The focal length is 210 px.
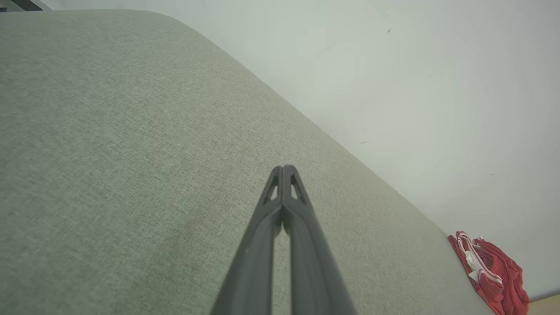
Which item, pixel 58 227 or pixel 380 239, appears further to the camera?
pixel 380 239

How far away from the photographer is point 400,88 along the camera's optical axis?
1.862 ft

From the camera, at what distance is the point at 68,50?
0.643 ft

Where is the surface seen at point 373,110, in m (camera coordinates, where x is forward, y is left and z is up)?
(0.608, -0.270, 0.164)

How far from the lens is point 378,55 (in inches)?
20.98

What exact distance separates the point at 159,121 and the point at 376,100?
568mm

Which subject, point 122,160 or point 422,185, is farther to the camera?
point 422,185

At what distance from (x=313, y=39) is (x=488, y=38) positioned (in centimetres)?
42.4

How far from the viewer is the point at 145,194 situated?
0.518ft

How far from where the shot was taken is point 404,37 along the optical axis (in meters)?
0.51

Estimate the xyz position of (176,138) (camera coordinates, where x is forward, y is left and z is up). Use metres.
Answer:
(0.204, 0.101, 0.028)

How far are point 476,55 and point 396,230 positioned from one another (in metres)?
0.51

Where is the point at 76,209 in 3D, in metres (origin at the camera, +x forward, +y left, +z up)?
(0.127, 0.129, -0.027)

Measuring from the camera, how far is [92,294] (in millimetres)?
110

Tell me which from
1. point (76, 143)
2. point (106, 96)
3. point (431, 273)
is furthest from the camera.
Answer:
point (431, 273)

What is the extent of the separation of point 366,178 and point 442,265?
0.746 feet

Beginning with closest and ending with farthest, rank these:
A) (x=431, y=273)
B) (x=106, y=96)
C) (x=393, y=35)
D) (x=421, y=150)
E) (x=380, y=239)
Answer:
(x=106, y=96), (x=380, y=239), (x=431, y=273), (x=393, y=35), (x=421, y=150)

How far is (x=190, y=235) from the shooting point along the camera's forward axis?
0.16 meters

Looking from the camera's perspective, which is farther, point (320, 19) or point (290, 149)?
point (320, 19)

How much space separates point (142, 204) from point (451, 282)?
522 millimetres

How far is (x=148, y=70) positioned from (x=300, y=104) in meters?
0.45

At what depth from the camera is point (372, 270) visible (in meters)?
0.26

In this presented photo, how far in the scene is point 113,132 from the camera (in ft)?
0.56
